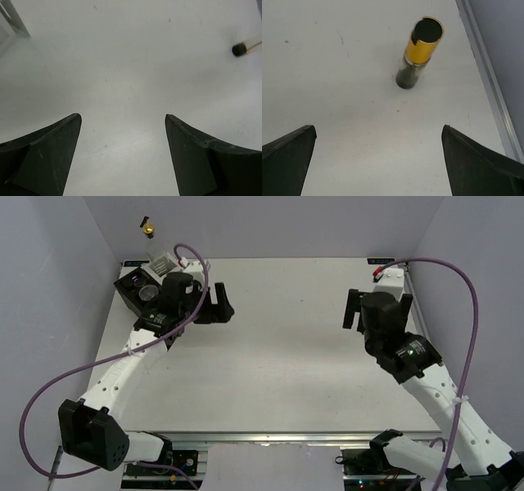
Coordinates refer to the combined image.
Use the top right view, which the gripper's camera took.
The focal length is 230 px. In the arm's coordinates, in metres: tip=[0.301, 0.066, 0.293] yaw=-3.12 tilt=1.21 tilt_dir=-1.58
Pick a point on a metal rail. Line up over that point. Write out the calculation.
Metal rail: pixel (487, 67)
Spot straight below the gripper: (373, 164)
Error right in the picture ≈ 0.249 m
Error up in the picture ≈ 0.212 m
Picture right, in the arm's axes = (cos(yaw), sin(yaw)) = (cos(-3.12), sin(-3.12)) = (-1.000, -0.022)
Picture up, in the arm's axes = (-sin(yaw), cos(yaw)) = (0.022, -1.000)
Move = error right × picture right + error up × picture up = 0.249 × (-1.000, -0.022) + 0.212 × (0.022, -1.000) = (-0.244, -0.217) m
New position = tip + move = (0.301, 0.066) + (-0.244, -0.217) = (0.057, -0.151) m
Distance to move = √((-0.244)² + (-0.217)²) = 0.327 m
Lined up before moving (within 0.02 m)? 0.327 ≥ 0.02, so no
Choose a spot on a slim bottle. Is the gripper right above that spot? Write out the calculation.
Slim bottle: pixel (418, 54)
Spot straight below the gripper: (373, 164)
Error right in the picture ≈ 0.060 m
Error up in the picture ≈ 0.144 m
Picture right, in the arm's axes = (cos(yaw), sin(yaw)) = (cos(-3.12), sin(-3.12)) = (-1.000, -0.022)
Picture up, in the arm's axes = (-sin(yaw), cos(yaw)) = (0.022, -1.000)
Move = error right × picture right + error up × picture up = 0.060 × (-1.000, -0.022) + 0.144 × (0.022, -1.000) = (-0.057, -0.145) m
New position = tip + move = (0.301, 0.066) + (-0.057, -0.145) = (0.244, -0.079) m
Distance to move = √((-0.057)² + (-0.145)²) = 0.156 m
Lined up (within 0.02 m)? 0.156 ≥ 0.02, so no
